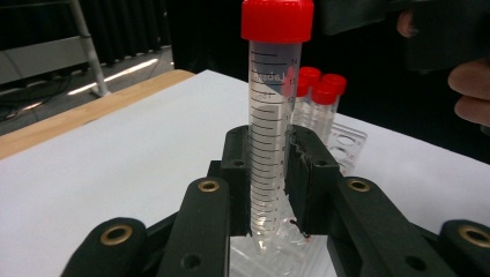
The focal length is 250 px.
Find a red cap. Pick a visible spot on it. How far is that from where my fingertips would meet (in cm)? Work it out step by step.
Where the fingertips would meet: pixel (266, 155), depth ≈ 11.4 cm
Red cap: pixel (276, 20), depth ≈ 6.1 cm
Ahead = object depth - fingertip depth = 6.1 - 11.4 = -5.3 cm
Right of the fingertips ≈ -0.2 cm
Down from the fingertips ≈ -3.6 cm
Total distance = sqrt(ahead^2 + right^2 + down^2) = sqrt((-5.3)^2 + (-0.2)^2 + (-3.6)^2) = 6.4 cm
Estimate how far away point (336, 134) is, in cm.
25.0
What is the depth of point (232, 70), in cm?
134.2
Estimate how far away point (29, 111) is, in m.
1.492
